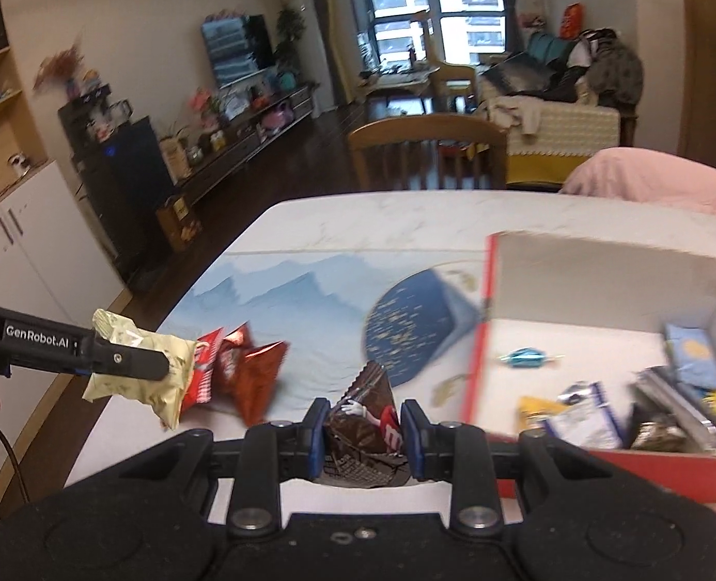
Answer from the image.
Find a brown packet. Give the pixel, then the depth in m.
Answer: column 367, row 421, 0.13m
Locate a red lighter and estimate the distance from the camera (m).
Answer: The camera can't see the red lighter from here.
